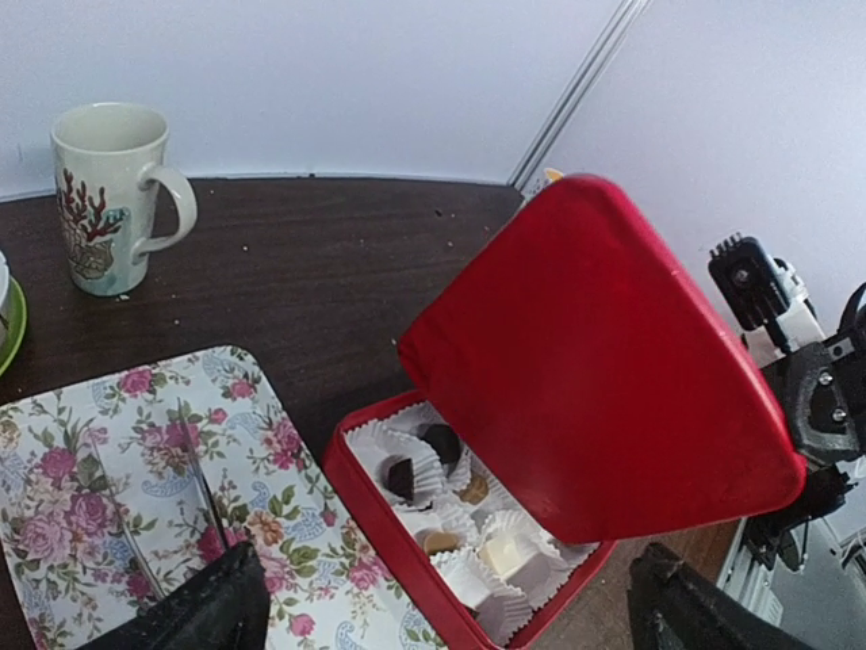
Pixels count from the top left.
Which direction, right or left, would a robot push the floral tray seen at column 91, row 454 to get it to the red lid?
right
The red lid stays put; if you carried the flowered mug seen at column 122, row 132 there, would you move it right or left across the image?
right
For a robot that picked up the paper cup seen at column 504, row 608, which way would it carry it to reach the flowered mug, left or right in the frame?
left
